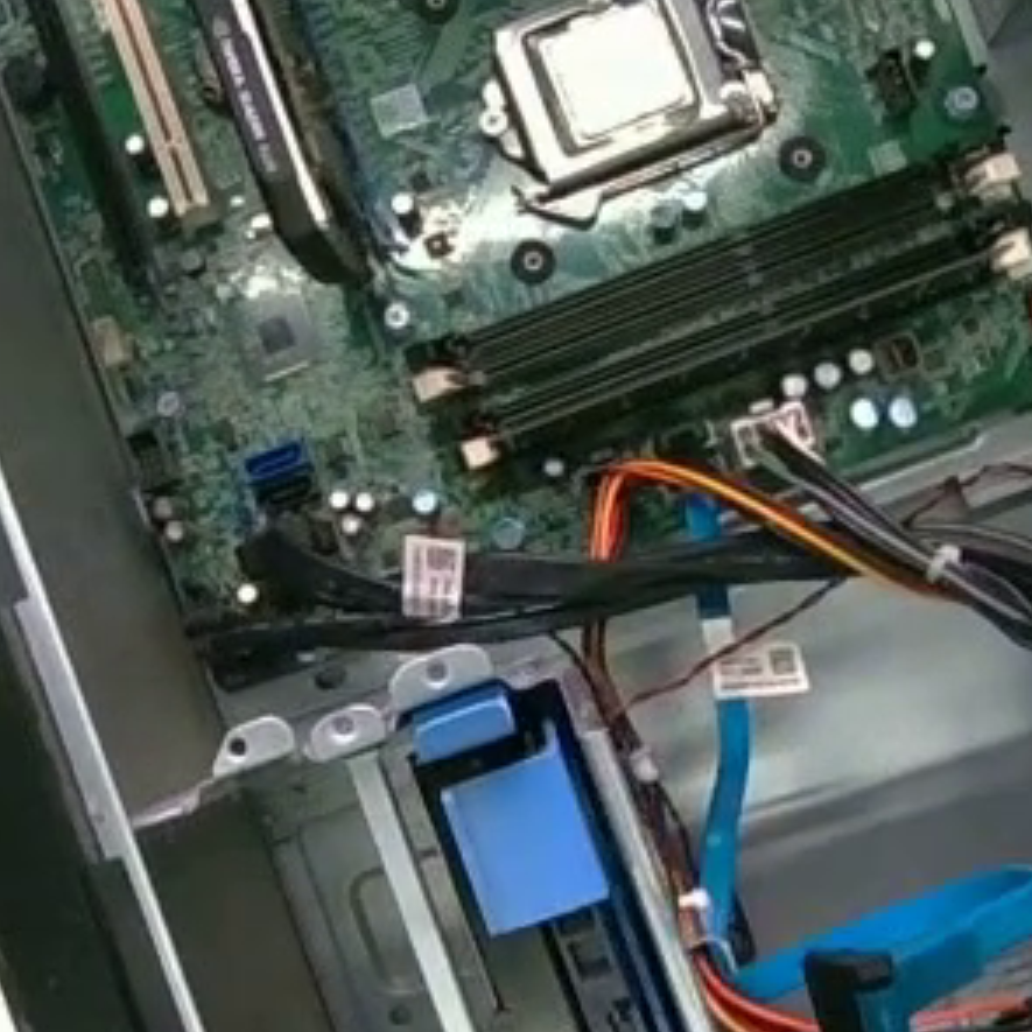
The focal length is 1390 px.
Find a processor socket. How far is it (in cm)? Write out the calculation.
Position in the image: (624, 85)
Edges: (500, 142), (750, 33)
Span in pixels = sqrt((750 - 500)^2 + (142 - 33)^2) = 273 px
Real span ≈ 7.1 cm
Depth = focal length * real span / span in pixels = 1390 * 7.1 / 273 = 36.2 cm
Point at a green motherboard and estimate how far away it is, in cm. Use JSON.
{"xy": [502, 131], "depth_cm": 36.7}
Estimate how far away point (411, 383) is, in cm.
35.6
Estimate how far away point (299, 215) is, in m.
0.31
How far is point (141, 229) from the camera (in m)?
0.38
